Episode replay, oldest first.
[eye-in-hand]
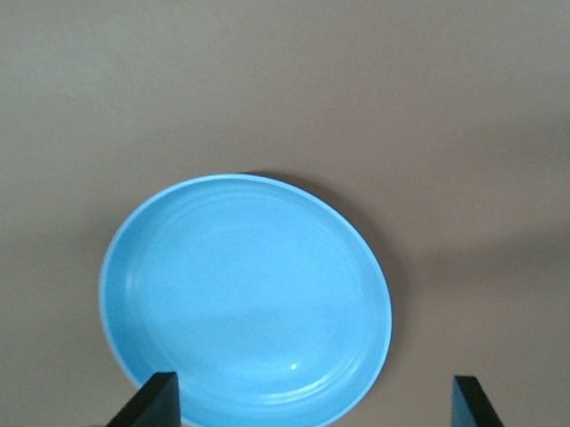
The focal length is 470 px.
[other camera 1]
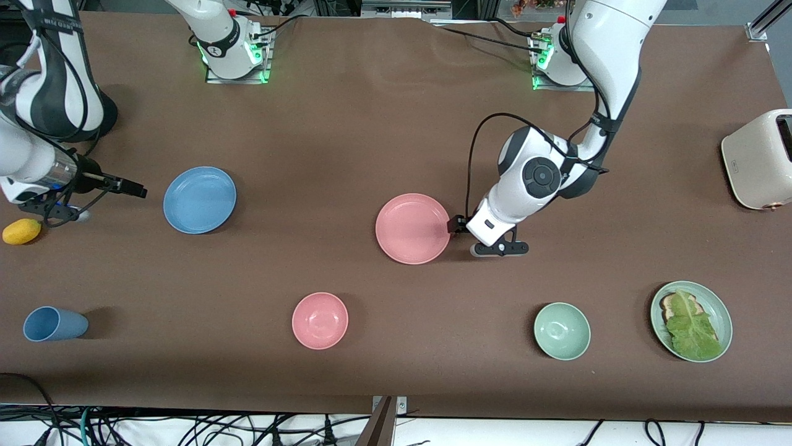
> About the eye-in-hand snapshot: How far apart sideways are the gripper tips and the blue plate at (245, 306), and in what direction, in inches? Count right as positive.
-2.5
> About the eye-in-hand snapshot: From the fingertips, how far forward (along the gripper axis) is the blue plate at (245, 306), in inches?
6.6
